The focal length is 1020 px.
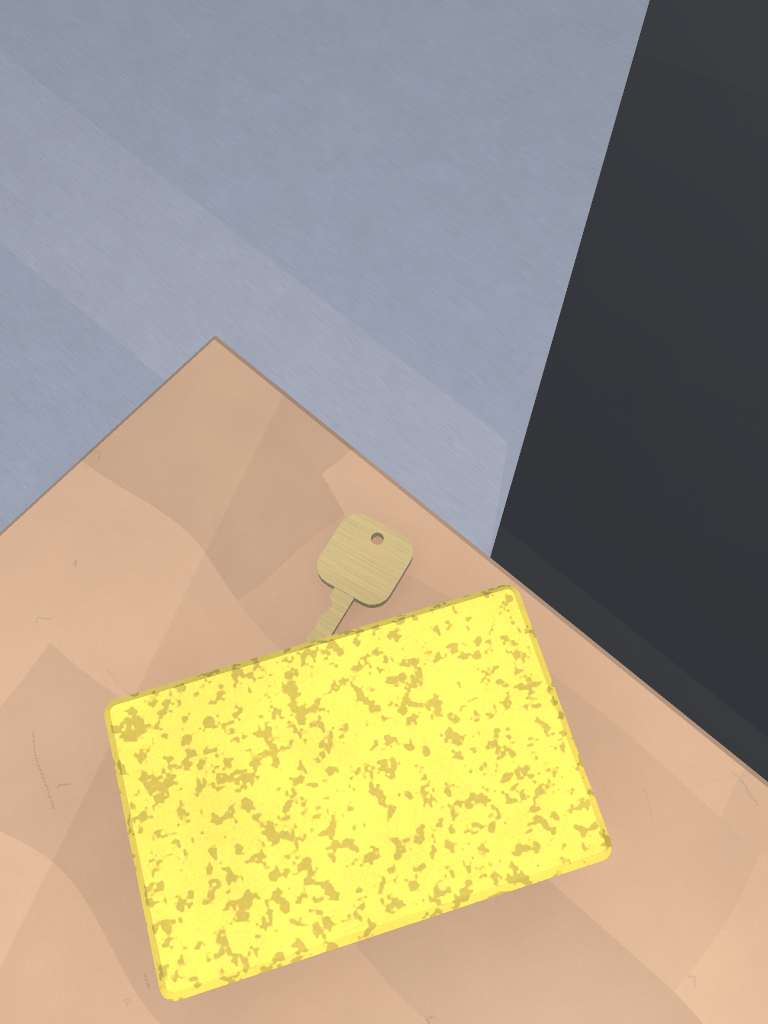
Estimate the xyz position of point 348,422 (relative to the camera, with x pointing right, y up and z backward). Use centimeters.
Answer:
(-4.7, 11.8, -134.4)

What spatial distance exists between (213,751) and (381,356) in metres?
1.156

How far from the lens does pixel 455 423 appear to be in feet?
4.406

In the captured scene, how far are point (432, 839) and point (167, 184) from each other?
1.398 metres

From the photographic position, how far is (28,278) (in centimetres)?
142.9

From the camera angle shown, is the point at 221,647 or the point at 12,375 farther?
the point at 12,375

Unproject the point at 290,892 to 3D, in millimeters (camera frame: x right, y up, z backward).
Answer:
(-23, -92, -246)

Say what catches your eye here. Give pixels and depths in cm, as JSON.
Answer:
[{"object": "key", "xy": [360, 569], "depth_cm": 31.0}]

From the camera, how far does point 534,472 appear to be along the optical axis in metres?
0.976

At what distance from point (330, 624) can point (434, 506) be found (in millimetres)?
1000

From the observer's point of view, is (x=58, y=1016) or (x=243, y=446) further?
(x=243, y=446)

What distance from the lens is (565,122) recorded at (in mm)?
1528

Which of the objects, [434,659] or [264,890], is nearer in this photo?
[264,890]

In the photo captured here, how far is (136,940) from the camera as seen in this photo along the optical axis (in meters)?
0.275

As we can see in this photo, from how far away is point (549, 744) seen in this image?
259 millimetres

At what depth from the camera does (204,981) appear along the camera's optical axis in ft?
0.783

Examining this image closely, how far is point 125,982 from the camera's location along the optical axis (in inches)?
10.67

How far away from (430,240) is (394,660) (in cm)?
126.0
